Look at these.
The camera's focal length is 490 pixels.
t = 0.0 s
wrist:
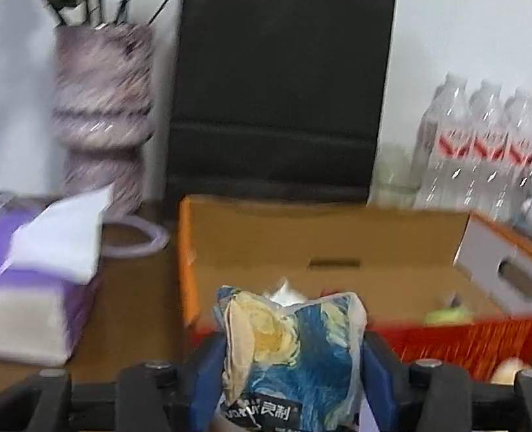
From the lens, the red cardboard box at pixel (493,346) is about 304 millimeters away.
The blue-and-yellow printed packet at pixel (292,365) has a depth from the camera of 129 millimeters.
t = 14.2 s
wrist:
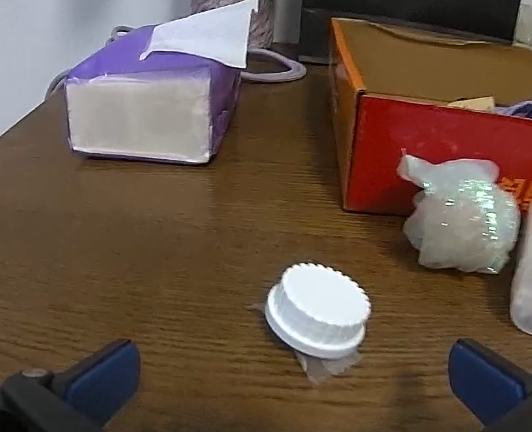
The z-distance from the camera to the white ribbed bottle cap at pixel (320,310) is 175 millimeters.
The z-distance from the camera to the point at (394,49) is 428 millimeters.
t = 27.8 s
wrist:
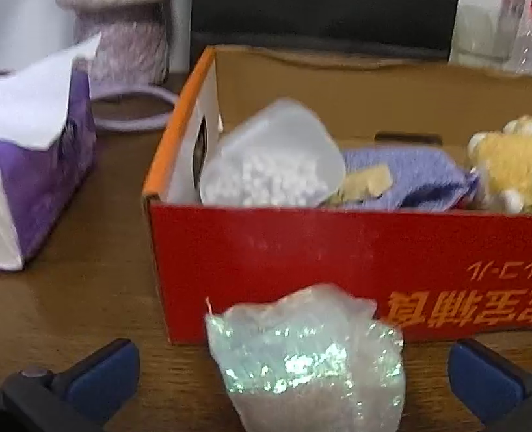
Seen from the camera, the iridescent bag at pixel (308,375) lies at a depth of 120 millimeters.
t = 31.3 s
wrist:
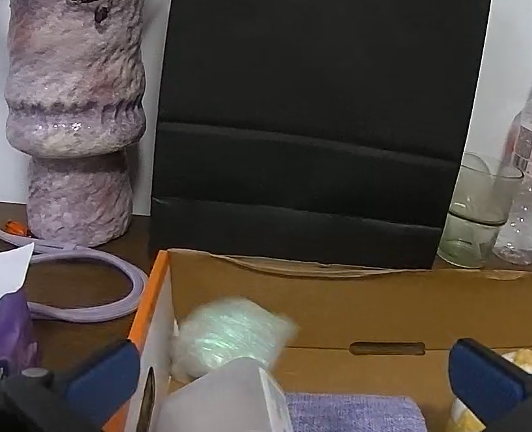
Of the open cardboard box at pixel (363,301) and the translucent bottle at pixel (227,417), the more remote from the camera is the open cardboard box.
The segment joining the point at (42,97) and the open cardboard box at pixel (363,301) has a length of 293 millimeters.
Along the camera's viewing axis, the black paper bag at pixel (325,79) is 368 millimeters out.
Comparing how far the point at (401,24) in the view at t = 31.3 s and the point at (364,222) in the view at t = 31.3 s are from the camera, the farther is the point at (364,222) in the view at t = 31.3 s.
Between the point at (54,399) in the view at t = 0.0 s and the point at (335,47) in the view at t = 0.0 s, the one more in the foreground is the point at (54,399) in the view at t = 0.0 s.
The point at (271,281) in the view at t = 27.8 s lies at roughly 171 millimeters from the camera.
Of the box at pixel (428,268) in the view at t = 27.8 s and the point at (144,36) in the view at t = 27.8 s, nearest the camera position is the box at pixel (428,268) in the view at t = 27.8 s.
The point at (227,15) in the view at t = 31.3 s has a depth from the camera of 349 millimeters.
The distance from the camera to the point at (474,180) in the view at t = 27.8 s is 190 millimeters.
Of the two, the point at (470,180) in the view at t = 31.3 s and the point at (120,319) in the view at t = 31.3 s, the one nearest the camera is the point at (120,319) in the view at t = 31.3 s.
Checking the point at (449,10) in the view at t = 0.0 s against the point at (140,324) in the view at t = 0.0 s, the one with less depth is the point at (140,324) in the view at t = 0.0 s.
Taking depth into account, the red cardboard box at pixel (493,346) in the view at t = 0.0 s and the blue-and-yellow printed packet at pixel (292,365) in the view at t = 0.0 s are 237 millimeters apart.
